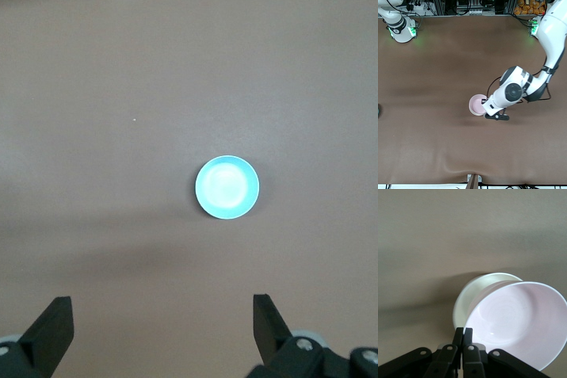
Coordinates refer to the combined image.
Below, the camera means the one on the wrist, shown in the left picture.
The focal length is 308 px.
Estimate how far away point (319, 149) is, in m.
0.612
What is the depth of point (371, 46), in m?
0.595
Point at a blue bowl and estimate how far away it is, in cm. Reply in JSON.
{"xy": [227, 189], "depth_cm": 61.6}
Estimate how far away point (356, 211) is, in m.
0.619
